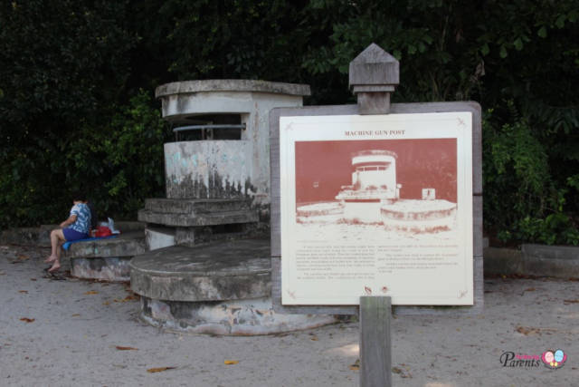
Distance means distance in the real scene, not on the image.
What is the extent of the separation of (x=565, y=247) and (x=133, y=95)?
23.1 ft

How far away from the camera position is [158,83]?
9.96 meters

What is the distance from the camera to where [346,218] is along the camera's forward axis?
103 inches

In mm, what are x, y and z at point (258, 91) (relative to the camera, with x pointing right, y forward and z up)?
(-349, 6375, 1134)

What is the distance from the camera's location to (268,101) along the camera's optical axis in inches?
256

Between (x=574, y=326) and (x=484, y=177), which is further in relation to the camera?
(x=484, y=177)

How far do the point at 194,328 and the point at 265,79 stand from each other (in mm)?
5444

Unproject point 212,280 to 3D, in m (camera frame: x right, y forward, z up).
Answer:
(-0.62, 4.56, -0.70)

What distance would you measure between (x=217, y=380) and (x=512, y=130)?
17.0ft

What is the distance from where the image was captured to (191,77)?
29.9 feet

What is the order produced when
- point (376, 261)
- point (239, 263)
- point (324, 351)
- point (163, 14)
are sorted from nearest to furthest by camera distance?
point (376, 261)
point (324, 351)
point (239, 263)
point (163, 14)

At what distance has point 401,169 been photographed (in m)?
2.60

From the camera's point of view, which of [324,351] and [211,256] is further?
[211,256]

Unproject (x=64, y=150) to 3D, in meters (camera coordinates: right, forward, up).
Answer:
(-3.76, 9.52, 0.71)

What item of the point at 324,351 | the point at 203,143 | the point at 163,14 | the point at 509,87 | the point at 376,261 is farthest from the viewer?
the point at 163,14

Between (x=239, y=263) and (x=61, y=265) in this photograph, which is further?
(x=61, y=265)

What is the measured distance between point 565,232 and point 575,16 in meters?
2.54

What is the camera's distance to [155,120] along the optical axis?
352 inches

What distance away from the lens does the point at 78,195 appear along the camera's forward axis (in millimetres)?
7621

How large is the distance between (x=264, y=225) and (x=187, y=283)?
2027mm

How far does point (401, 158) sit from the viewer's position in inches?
102

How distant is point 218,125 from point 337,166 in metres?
3.81

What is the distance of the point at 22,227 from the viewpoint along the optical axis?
1041 cm
